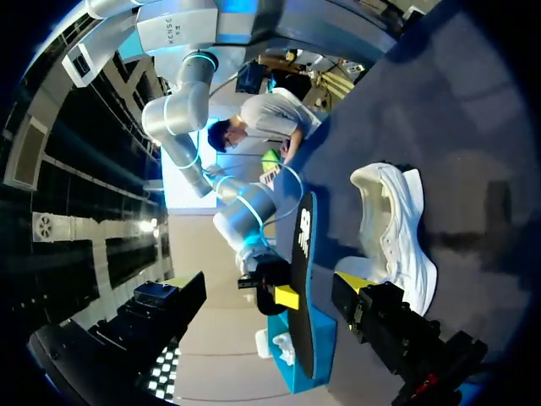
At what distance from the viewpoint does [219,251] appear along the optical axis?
239.2 centimetres

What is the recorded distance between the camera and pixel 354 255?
0.401 m

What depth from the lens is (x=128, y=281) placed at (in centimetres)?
398.4

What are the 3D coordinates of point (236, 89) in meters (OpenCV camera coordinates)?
(-0.489, -1.749, 2.210)

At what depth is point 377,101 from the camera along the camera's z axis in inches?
11.51

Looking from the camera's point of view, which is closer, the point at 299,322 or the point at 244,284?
the point at 299,322

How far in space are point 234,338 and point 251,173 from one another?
2.362 metres

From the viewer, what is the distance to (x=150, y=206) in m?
5.515

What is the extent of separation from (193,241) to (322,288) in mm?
2154

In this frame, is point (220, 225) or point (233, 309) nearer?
point (220, 225)

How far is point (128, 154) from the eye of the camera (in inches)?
162.62

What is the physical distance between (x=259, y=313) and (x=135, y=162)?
221.50 inches

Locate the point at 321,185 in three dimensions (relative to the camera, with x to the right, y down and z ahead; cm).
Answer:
(17.3, -7.1, 57.0)

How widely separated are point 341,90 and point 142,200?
6321 mm

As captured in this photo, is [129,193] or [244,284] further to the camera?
[129,193]

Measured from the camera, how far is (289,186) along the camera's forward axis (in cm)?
88.3

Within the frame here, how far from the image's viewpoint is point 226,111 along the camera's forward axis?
2.266m
